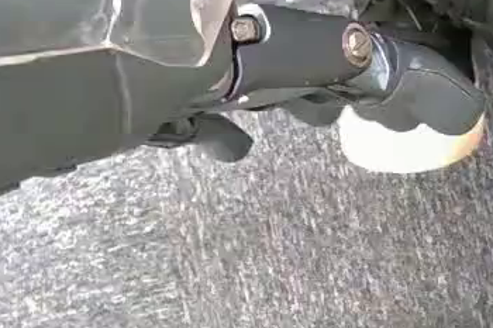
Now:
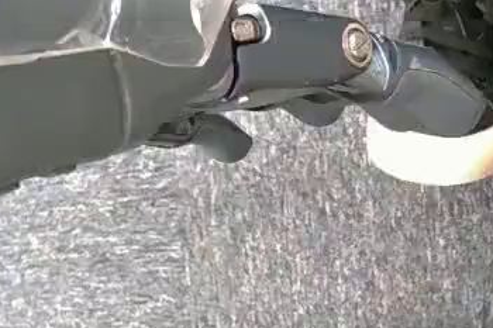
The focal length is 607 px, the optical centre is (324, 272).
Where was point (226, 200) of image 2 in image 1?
[213, 233]
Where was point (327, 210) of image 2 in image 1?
[313, 226]
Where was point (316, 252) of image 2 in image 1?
[308, 269]
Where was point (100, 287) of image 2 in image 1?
out of view
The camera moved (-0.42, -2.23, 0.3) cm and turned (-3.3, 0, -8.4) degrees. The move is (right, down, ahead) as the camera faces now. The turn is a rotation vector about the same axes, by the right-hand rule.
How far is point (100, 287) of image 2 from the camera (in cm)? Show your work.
Match in image 1: out of view, so can't triangulate
Estimated depth ≈ 88.8 cm
